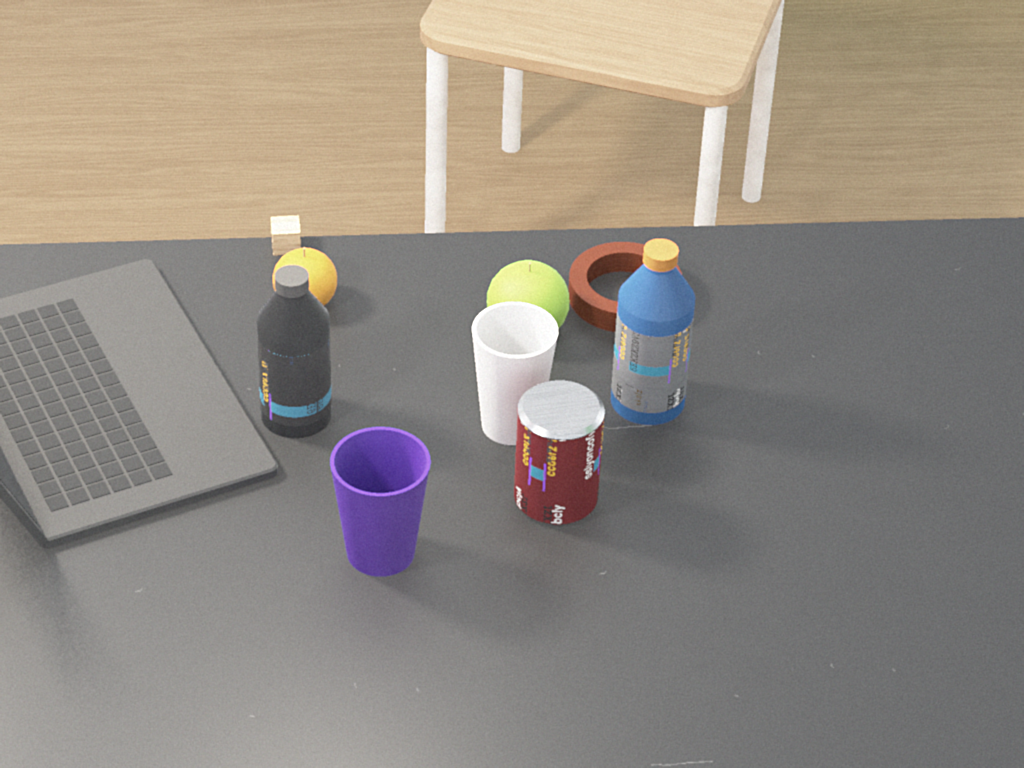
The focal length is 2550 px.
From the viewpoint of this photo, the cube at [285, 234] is 2.47 m away.
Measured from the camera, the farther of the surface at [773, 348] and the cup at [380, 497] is the surface at [773, 348].
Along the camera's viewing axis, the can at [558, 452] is 2.16 m out.
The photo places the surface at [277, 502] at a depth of 2.23 m.
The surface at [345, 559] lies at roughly 2.18 m from the camera.
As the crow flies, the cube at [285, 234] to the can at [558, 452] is 0.45 m.
